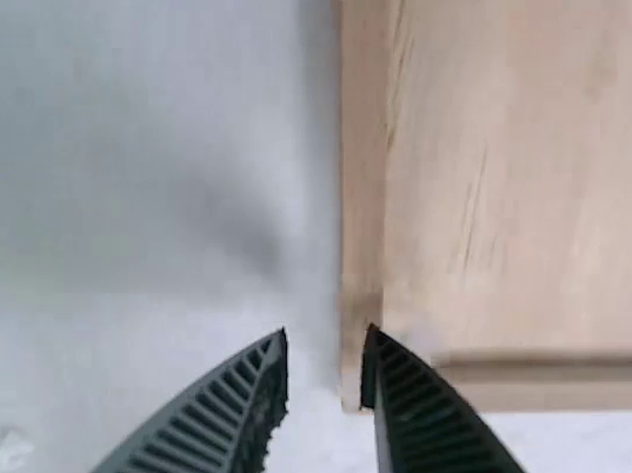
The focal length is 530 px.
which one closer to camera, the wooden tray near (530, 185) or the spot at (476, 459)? the spot at (476, 459)
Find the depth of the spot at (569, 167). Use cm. 12.0 cm
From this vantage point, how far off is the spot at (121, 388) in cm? 14.2 cm
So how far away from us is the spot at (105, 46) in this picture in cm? 11.3 cm
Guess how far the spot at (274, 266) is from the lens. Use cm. 13.2 cm
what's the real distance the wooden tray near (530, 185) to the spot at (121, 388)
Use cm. 11.6 cm
